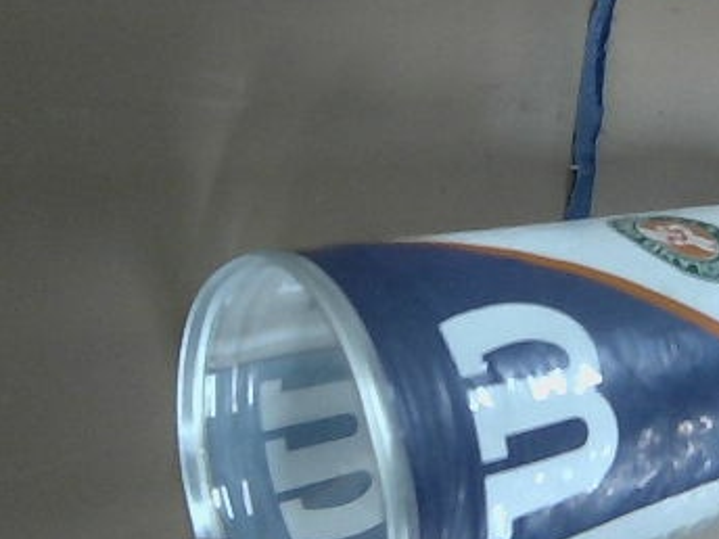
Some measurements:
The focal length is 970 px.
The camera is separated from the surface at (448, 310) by sixteen centimetres.
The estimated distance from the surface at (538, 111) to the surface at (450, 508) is twelve centimetres.
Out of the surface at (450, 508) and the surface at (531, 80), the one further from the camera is the surface at (531, 80).
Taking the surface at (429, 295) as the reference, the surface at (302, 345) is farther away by four centimetres.
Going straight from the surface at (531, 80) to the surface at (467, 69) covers two centimetres.
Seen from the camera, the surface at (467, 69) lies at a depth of twenty-two centimetres.
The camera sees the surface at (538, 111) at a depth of twenty-three centimetres.
